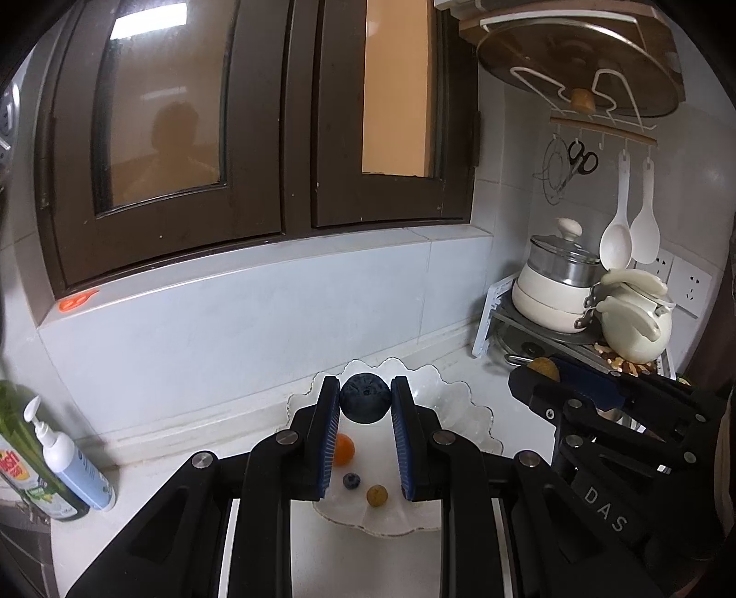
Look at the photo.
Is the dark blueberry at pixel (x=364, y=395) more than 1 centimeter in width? Yes.
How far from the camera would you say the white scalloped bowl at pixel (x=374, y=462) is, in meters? Close to 0.350 meters.
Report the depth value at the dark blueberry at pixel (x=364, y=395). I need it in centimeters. It's roughly 11.3 centimeters from the lens.
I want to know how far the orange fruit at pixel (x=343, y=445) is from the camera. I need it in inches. 13.3 inches, roughly.
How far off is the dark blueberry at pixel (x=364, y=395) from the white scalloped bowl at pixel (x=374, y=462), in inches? Estimated: 11.5 inches.
